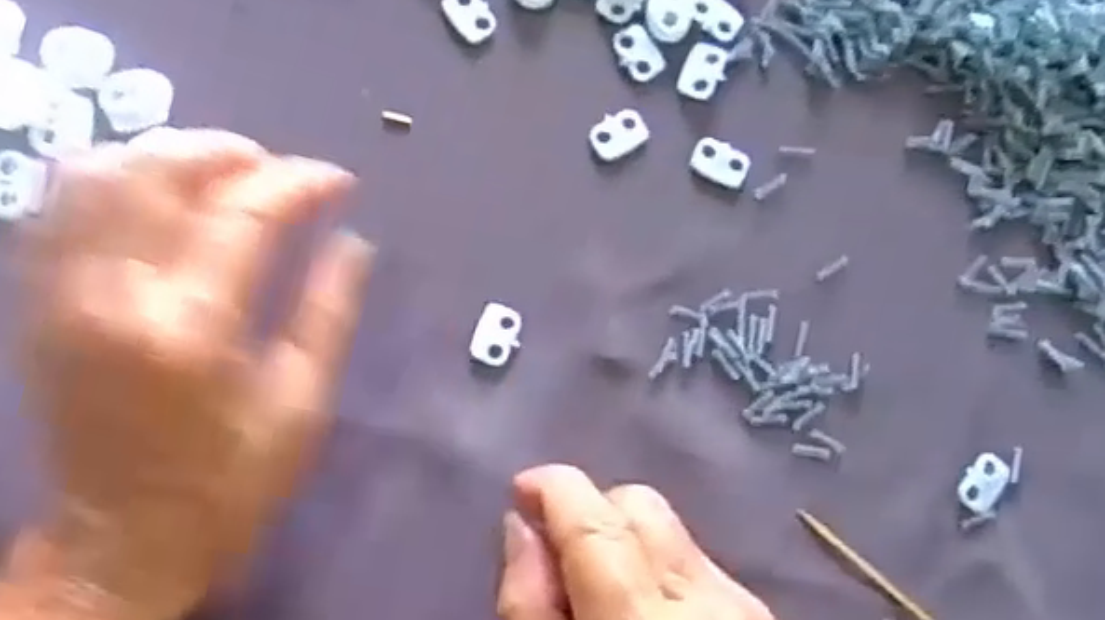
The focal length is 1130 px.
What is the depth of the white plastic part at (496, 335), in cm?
36.2
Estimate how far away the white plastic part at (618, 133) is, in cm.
37.4
